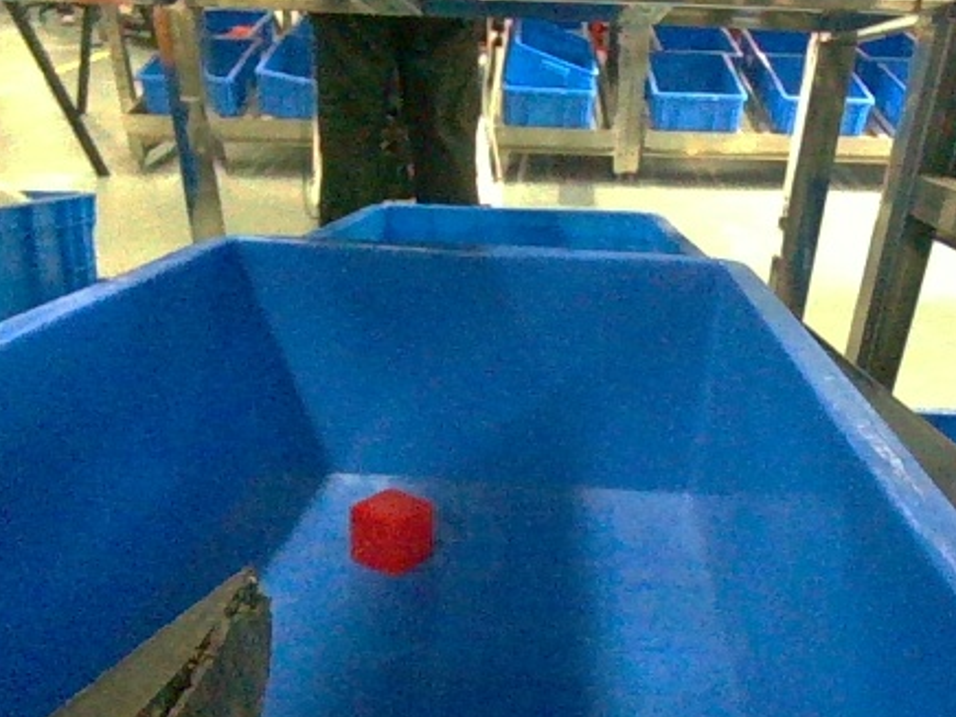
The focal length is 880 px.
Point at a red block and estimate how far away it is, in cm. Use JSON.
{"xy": [393, 522], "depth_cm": 50.3}
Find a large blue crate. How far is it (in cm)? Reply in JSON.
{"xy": [636, 678], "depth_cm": 43.8}
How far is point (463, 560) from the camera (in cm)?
53.4
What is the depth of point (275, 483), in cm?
60.7
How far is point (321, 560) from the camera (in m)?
0.526
